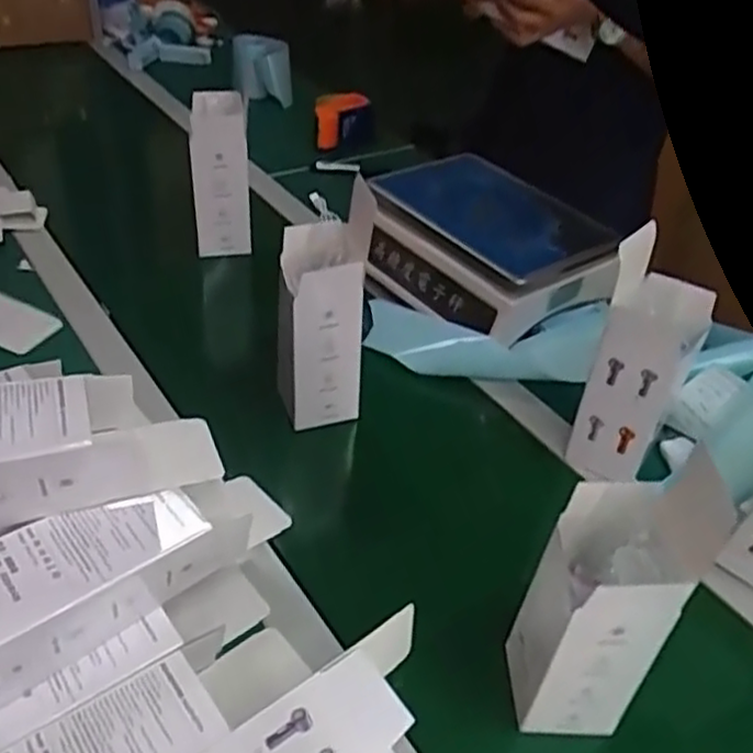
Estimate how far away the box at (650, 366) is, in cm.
70.6
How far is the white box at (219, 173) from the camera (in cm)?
97.7
